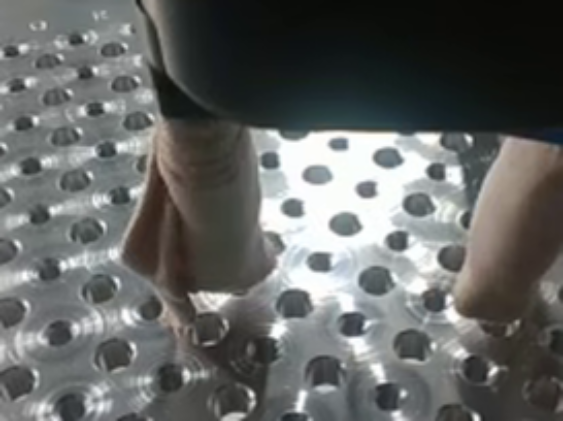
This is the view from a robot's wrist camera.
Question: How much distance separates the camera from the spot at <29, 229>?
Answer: Looks like 20.5 cm.

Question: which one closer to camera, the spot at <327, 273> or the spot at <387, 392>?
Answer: The spot at <387, 392> sits closer.

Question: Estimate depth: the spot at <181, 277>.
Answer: It's about 15.7 cm away.

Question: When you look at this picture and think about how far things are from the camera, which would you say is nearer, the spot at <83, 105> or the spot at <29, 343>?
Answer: The spot at <29, 343> is the nearer one.

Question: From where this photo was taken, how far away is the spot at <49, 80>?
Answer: About 25.1 cm from the camera.

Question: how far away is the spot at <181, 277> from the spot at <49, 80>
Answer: About 11.8 cm, straight-line.

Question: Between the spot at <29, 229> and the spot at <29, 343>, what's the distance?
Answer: 3.6 cm

